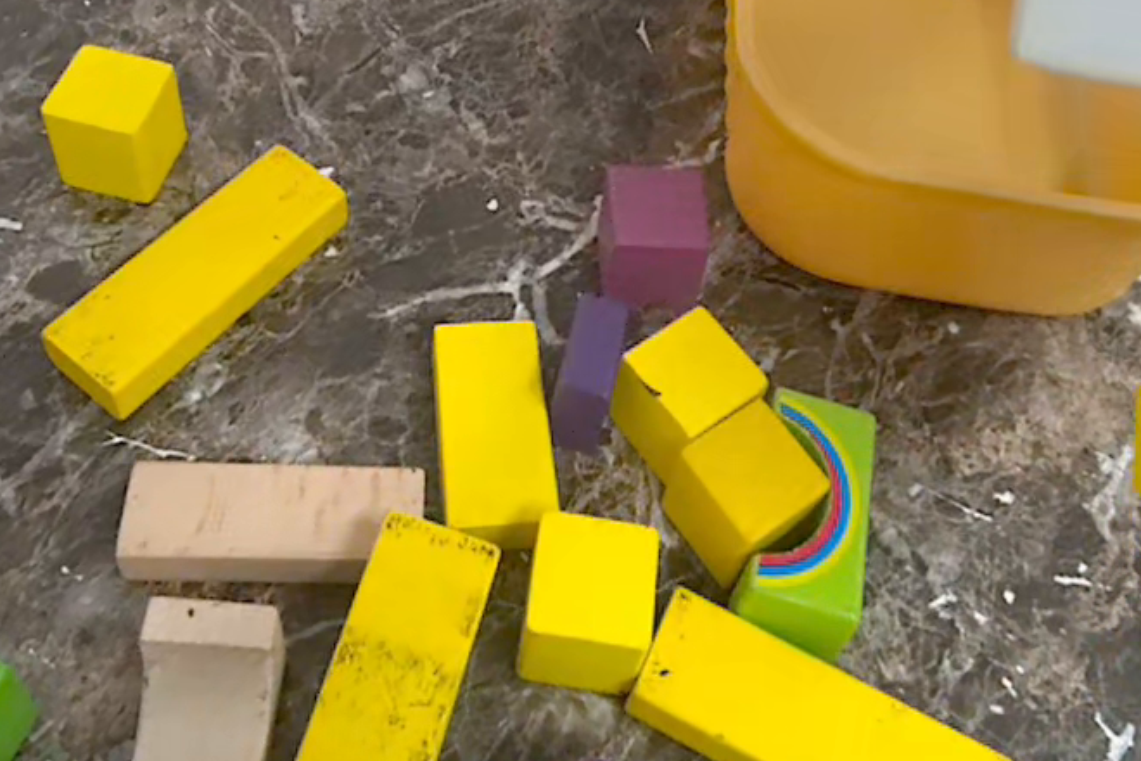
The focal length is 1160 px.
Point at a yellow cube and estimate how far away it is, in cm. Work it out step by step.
Location: (114, 118)
Edge pixels: (98, 192), (130, 54)
Apparent size = √((130 − 98)² + (192 − 54)²) = 142 px
Real size ≈ 4.1 cm
Depth = focal length × real size ÷ apparent size = 1160 × 4.1 ÷ 142 = 33.5 cm
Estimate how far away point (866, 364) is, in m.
0.366
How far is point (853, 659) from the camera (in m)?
0.308
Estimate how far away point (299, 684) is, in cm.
28.7
